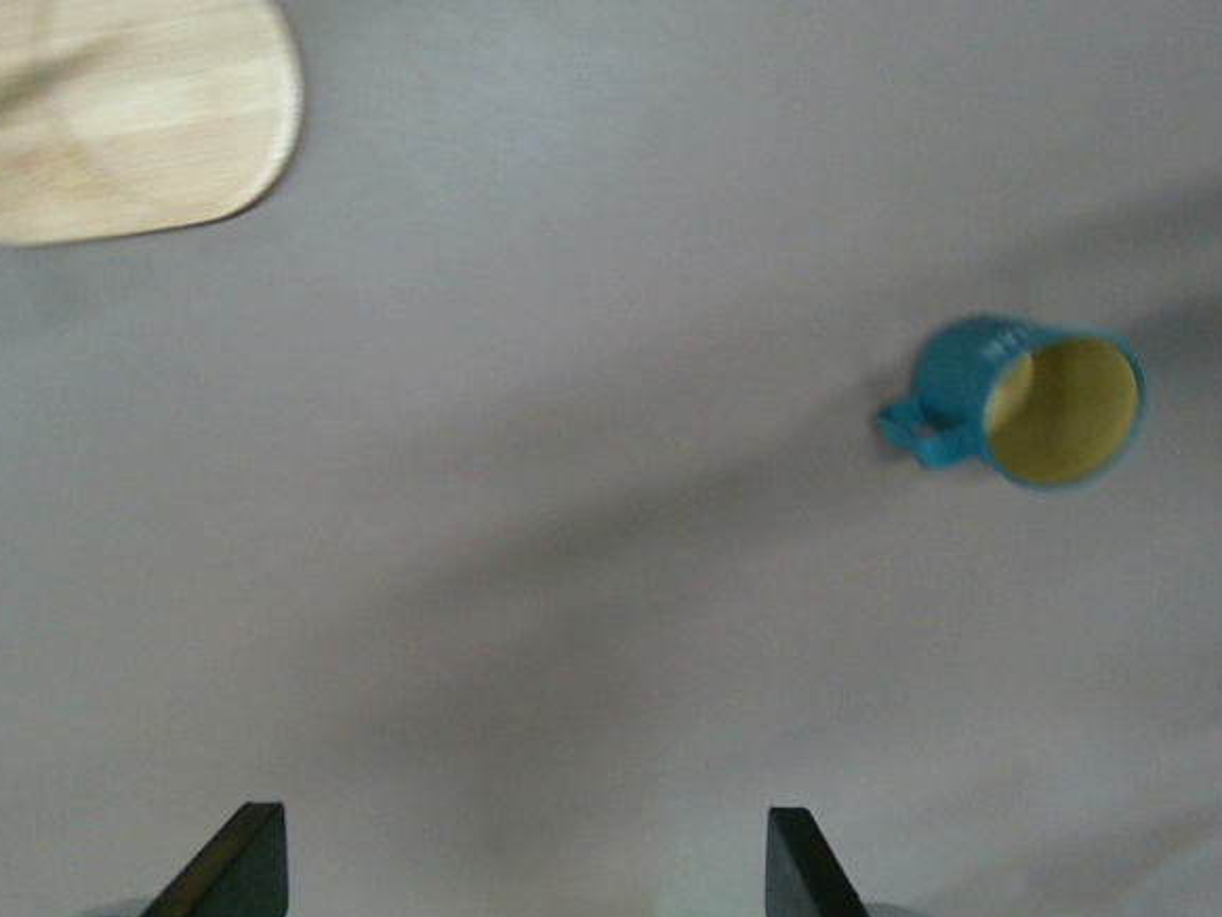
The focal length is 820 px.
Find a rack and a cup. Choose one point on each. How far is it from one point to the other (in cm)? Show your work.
Rack: pixel (114, 118), depth ~ 42.1 cm
Cup: pixel (1025, 400), depth ~ 47.0 cm
Gap across the image ~ 52.0 cm
Depth gap = 47.0 - 42.1 = 4.9 cm
Total distance = sqrt(gap across the image**2 + depth gap**2) = sqrt(52.0**2 + 4.9**2) = 52.2 cm
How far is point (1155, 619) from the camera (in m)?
0.549
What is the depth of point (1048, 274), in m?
0.471
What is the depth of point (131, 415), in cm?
47.9
